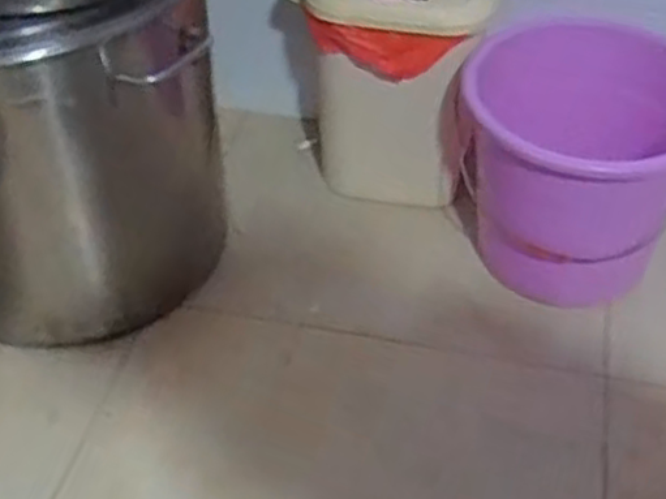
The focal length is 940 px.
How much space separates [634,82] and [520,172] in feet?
0.815

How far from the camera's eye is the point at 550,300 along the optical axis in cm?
130.0

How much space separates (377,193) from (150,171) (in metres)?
0.377

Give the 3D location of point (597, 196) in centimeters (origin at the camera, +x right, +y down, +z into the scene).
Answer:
(31.5, -6.4, 110.8)

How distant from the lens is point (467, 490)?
109.1 cm

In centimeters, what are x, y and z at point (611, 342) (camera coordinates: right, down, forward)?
(37.3, 12.2, 125.8)

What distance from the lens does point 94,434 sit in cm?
113.2

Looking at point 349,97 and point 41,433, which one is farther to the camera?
point 349,97

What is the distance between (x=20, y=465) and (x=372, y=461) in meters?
0.428

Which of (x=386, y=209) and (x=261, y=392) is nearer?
(x=261, y=392)

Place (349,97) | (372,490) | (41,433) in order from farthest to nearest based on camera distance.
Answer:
(349,97)
(41,433)
(372,490)

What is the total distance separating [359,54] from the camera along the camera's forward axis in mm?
1259

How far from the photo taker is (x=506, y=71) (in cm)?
121.5

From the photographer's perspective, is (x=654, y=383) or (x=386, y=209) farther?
(x=386, y=209)

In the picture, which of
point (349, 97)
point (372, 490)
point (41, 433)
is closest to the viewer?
point (372, 490)

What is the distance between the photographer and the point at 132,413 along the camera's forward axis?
45.30 inches

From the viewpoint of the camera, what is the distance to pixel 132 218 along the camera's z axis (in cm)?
121.4

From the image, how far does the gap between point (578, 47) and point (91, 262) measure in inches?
26.99

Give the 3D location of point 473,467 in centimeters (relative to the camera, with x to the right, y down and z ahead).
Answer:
(16.4, 25.1, 110.9)

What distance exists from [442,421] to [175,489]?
0.320 m

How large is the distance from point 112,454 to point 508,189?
569 mm

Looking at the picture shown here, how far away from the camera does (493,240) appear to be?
1.270m

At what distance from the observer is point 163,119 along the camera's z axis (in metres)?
1.168
